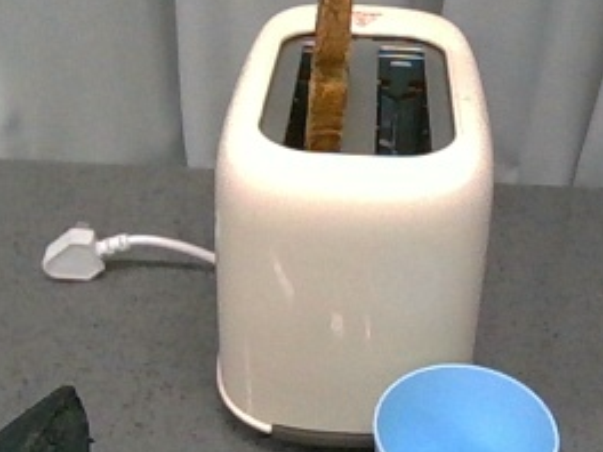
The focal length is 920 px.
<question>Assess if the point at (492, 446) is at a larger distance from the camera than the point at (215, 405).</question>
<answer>No</answer>
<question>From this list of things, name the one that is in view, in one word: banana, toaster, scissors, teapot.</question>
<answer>Toaster</answer>
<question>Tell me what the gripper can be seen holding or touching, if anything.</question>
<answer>The gripper can't be seen holding or touching anything.</answer>
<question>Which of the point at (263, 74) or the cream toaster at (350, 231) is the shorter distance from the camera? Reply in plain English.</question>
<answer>Comparing how far the point at (263, 74) and the cream toaster at (350, 231) are from the camera, the nearer is the cream toaster at (350, 231).</answer>
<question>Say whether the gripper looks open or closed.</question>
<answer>I can't tell, because only a dark piece at the lower left edge that may be part of the gripper is in view.</answer>
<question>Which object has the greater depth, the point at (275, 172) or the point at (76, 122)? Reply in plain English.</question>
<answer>Comparing the point at (76, 122) and the point at (275, 172), the more distant object is the point at (76, 122).</answer>
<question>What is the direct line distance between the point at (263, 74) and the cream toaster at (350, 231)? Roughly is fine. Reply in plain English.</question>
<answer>The distance of the point at (263, 74) from the cream toaster at (350, 231) is about 0.12 metres.</answer>
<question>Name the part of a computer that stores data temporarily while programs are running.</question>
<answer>RAM, or random-access memory</answer>
